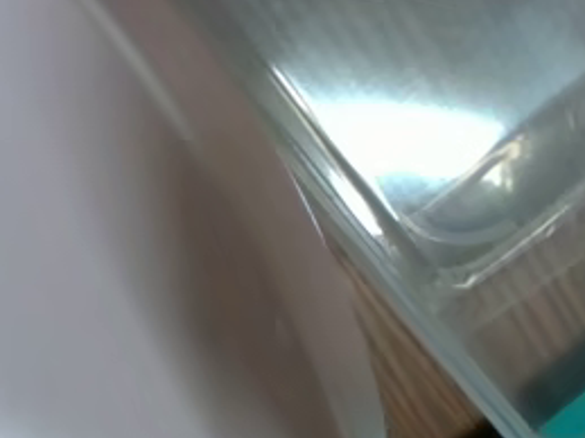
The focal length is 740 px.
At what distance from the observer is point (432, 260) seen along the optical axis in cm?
26.3

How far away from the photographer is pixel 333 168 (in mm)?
246

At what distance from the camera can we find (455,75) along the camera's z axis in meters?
0.24

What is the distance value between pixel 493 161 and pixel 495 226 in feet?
0.08

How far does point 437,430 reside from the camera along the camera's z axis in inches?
11.37

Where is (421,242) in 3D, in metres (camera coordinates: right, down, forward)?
(0.047, 0.009, 0.260)

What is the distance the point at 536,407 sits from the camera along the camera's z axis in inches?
11.46

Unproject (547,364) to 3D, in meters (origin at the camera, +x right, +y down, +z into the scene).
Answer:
(0.104, 0.060, 0.287)

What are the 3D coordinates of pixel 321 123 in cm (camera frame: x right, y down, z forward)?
(1.0, -3.1, 24.0)

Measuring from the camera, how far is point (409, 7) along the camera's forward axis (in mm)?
233

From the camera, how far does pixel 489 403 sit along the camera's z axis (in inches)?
6.64

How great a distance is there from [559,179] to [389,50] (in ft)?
0.27

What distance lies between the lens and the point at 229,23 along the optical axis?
0.742 ft

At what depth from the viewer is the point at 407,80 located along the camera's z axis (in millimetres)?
240

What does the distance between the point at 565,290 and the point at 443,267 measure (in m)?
0.05
